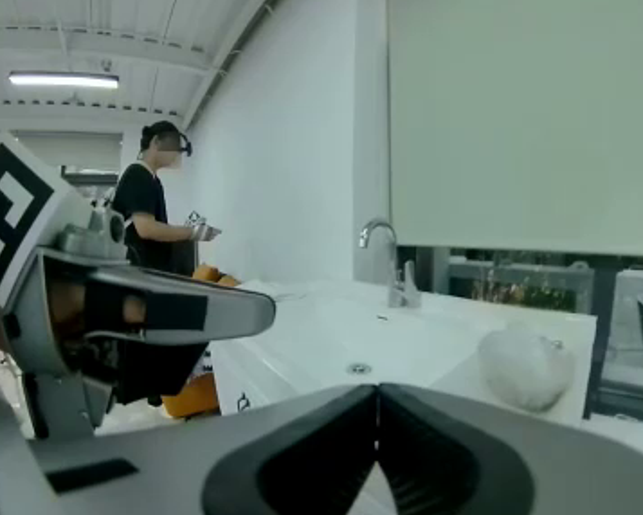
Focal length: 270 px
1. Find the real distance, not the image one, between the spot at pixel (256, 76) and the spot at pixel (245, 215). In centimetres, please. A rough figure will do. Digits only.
100
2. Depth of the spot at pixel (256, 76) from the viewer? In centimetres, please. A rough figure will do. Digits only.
178
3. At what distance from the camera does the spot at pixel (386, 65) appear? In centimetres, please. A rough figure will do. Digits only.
102
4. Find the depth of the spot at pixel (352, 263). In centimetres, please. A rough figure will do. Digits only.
100
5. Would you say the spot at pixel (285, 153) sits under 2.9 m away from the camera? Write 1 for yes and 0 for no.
1
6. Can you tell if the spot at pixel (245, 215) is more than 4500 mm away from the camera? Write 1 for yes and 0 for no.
0
